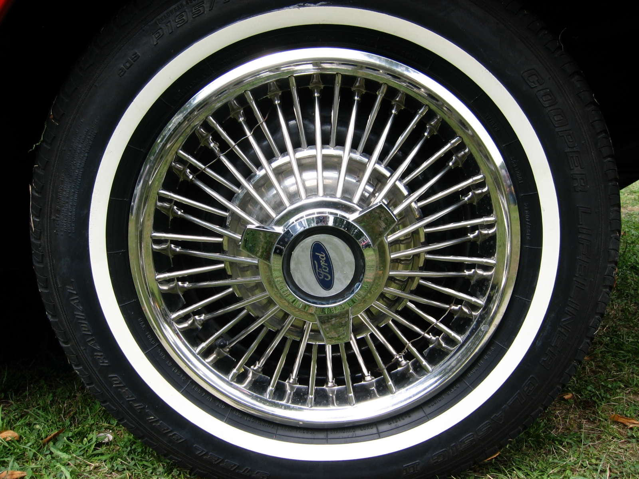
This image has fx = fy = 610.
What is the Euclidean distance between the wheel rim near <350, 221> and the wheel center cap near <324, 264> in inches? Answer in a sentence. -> A straight line from the wheel rim near <350, 221> to the wheel center cap near <324, 264> would be 2.1 inches long.
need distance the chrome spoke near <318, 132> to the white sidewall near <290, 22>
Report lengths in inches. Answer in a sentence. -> The white sidewall near <290, 22> lies at a distance from the chrome spoke near <318, 132> of about 4.3 inches.
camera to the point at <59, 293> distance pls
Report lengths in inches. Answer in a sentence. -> The image puts the point at <59, 293> at a depth of 24.5 inches.
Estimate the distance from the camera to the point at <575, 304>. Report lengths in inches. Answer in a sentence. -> From where the picture was taken, the point at <575, 304> is about 24.5 inches away.
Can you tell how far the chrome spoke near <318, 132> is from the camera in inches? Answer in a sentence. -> Seen from the camera, the chrome spoke near <318, 132> lies at a depth of 24.5 inches.
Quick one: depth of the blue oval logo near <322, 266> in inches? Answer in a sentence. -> From the viewpoint of this photo, the blue oval logo near <322, 266> is 24.7 inches away.
